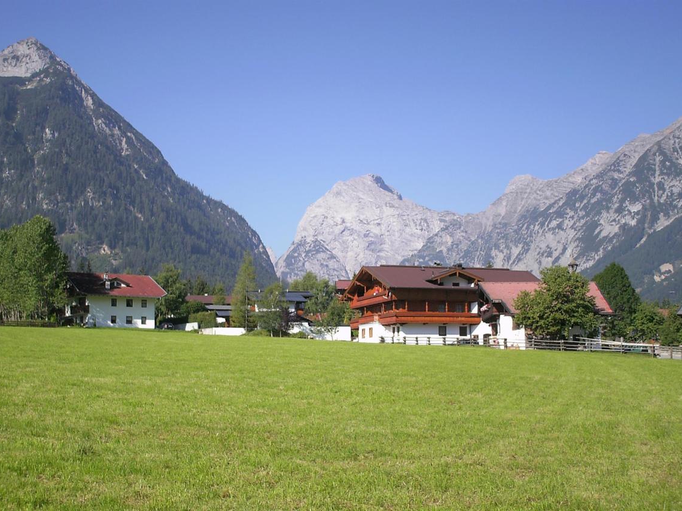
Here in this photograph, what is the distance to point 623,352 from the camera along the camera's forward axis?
62.1 meters

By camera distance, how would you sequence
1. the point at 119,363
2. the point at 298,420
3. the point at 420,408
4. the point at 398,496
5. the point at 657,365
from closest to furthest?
the point at 398,496 → the point at 298,420 → the point at 420,408 → the point at 119,363 → the point at 657,365

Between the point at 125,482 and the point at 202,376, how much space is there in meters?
13.8

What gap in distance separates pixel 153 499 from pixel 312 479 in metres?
2.88

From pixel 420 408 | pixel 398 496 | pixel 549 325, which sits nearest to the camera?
pixel 398 496

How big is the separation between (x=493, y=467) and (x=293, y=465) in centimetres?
406

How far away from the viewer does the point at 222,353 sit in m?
37.2

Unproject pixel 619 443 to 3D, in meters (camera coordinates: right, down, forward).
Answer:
(6.87, 4.64, 16.69)

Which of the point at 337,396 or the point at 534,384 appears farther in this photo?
the point at 534,384

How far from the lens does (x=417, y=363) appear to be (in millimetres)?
36103

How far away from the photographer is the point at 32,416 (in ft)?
48.1

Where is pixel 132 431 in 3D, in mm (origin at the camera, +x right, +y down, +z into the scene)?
(-4430, 3744, 14166)

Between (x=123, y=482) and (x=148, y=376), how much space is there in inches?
530

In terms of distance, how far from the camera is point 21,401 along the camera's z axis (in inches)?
643

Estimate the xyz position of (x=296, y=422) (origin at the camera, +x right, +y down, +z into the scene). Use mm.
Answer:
(-1107, 4131, 16572)

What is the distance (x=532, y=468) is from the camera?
13.7m

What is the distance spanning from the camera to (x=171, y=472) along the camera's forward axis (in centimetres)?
1137

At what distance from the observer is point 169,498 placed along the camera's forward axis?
33.1 feet

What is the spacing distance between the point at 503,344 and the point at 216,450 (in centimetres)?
6063

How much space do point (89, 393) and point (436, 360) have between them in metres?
24.6

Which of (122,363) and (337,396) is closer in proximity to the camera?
(337,396)

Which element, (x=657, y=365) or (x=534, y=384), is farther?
(x=657, y=365)

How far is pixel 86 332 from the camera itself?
207 ft
